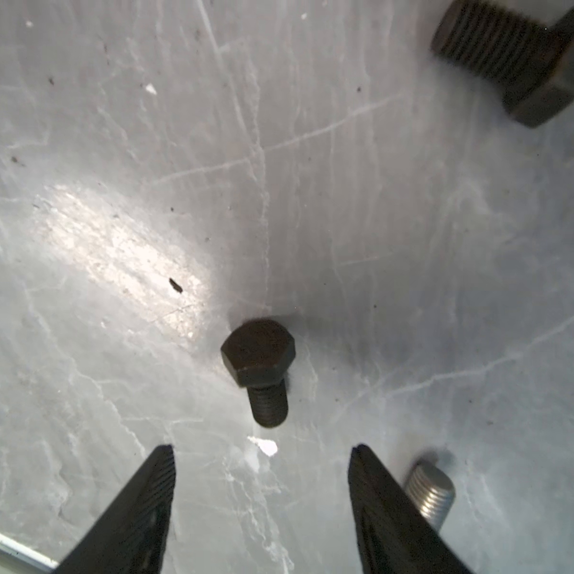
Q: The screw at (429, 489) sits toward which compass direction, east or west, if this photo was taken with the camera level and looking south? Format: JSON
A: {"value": "west"}
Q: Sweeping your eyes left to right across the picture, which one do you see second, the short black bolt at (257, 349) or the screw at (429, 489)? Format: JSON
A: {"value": "the screw"}
